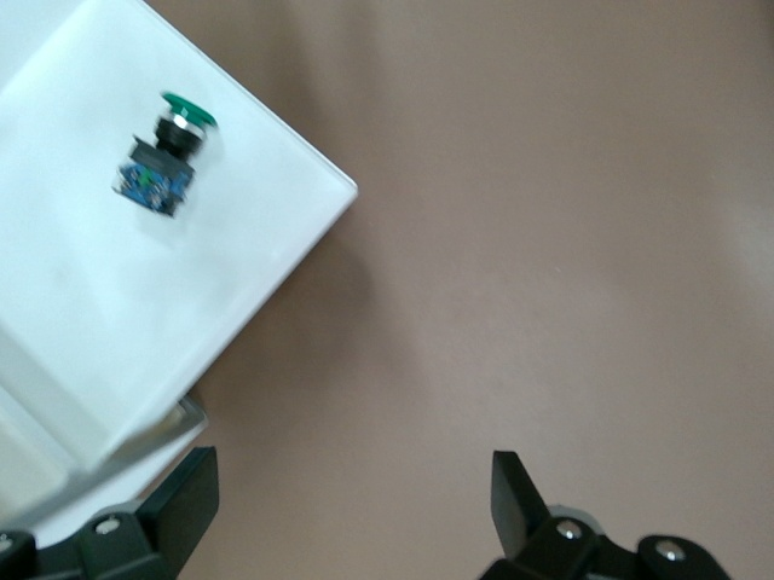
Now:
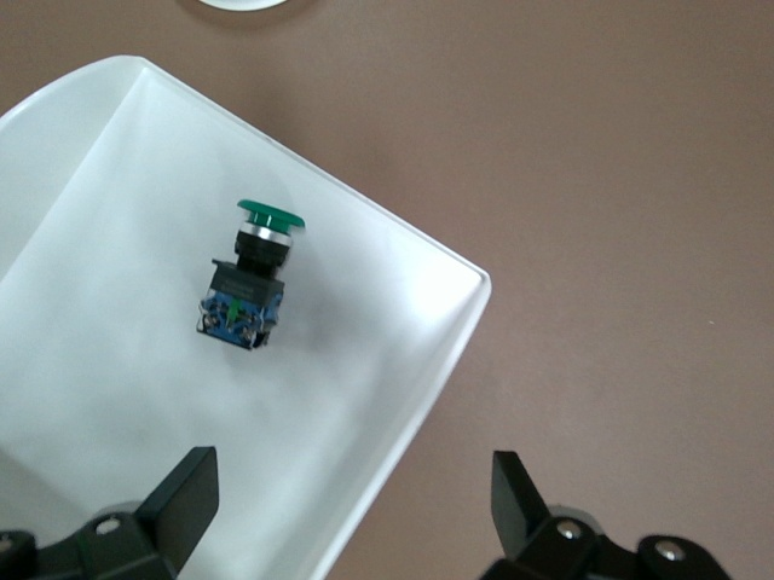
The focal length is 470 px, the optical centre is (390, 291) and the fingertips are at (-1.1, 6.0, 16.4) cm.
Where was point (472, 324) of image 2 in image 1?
[332, 221]
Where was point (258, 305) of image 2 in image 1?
[164, 176]
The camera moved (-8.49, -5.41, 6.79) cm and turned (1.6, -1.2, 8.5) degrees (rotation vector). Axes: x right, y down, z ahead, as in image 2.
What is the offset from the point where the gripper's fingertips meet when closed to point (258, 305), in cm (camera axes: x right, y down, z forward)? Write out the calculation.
Match in image 1: (164, 176)
Lens distortion: small
Without the rotation = (164, 176) rotated by (-1.6, 1.2, -8.5) degrees = (164, 224)
Parallax in x = 164 - 258 = -94 px
Pixels from centre = 164 - 390 = -226 px
Depth = (focal length × move right - pixels from centre × move ahead) / parallax = (470 × (-8.49) - (-226) × 6.79) / (-94) = (-3990.3 - (-1534.54)) / (-94) = -2455.76 / (-94) = 26.1 cm
Right of the camera = (x - centre x) × depth / focal length = (258 - 390) × 26.1 / 470 = -7.3 cm
Down from the camera = (y - centre y) × depth / focal length = (305 - 291) × 26.1 / 470 = 0.8 cm
Offset = (right, down, depth) - fingertips = (-7.3, 0.8, 26.1) - (-1.1, 6.0, 16.4) = (-6.2, -5.2, 9.7) cm
Between the fingers? no
